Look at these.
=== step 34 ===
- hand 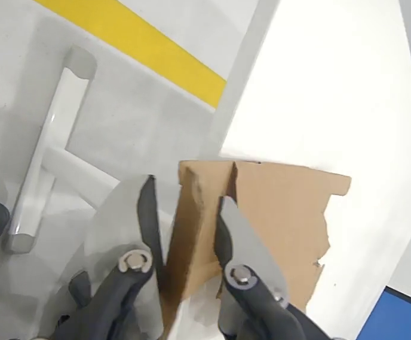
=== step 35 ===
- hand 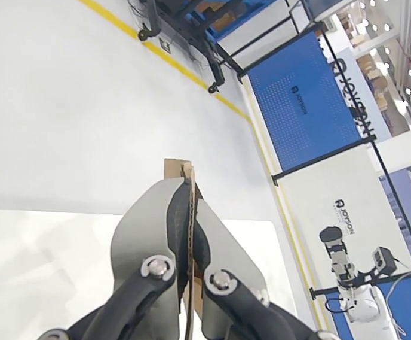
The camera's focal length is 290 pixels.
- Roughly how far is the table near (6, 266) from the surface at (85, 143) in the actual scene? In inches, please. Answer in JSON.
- {"result_in": 42.0}
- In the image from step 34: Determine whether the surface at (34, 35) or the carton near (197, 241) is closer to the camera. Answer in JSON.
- {"result": "carton near (197, 241)"}
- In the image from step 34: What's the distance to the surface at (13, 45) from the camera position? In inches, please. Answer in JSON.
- {"result_in": 22.5}
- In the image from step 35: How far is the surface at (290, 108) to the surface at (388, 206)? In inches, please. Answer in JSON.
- {"result_in": 61.0}
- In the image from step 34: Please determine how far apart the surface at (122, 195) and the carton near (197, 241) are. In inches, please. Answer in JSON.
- {"result_in": 1.6}
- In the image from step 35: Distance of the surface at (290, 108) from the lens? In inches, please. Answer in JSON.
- {"result_in": 143.0}
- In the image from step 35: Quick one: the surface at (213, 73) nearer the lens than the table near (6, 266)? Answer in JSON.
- {"result": false}
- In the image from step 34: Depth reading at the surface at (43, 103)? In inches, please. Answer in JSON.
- {"result_in": 24.7}
